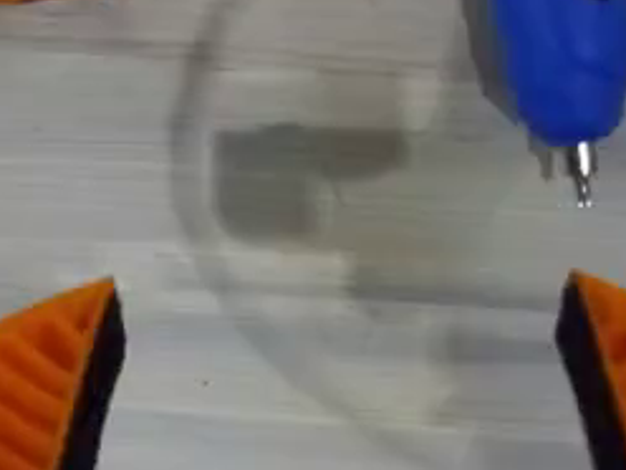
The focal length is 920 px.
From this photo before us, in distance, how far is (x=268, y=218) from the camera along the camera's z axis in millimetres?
359

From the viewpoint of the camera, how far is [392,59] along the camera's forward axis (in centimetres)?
34.0

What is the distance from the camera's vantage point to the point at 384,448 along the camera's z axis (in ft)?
1.264

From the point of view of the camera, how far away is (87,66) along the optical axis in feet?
1.136

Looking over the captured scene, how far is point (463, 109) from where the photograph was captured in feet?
1.128

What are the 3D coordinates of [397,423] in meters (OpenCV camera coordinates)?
(0.035, 0.079, 0.382)

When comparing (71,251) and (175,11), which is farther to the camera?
(71,251)

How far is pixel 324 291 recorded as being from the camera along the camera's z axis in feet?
1.204

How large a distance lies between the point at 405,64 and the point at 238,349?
0.432ft

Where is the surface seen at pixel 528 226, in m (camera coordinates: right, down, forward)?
(0.083, -0.003, 0.355)

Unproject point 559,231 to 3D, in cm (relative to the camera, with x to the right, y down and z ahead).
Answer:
(9.5, -0.1, 35.5)

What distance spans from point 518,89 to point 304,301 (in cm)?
12.1

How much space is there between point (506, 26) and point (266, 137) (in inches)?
3.91

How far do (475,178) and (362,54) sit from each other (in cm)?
6.3

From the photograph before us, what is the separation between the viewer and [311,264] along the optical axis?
36.4 centimetres

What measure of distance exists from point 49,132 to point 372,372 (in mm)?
158

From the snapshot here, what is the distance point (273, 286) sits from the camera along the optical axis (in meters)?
0.367

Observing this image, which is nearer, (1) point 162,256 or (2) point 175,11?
(2) point 175,11

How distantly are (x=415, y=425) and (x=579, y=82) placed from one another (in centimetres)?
16.0

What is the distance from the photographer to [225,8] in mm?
338
